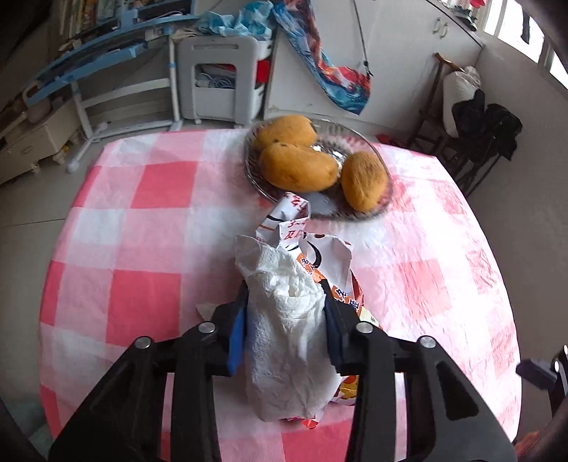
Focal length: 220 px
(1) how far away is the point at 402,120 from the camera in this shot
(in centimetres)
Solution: ~105.4 cm
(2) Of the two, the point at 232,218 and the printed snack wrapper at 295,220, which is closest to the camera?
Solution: the printed snack wrapper at 295,220
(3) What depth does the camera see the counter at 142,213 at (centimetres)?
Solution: ~15.1 cm
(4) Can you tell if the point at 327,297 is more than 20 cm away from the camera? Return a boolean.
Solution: false
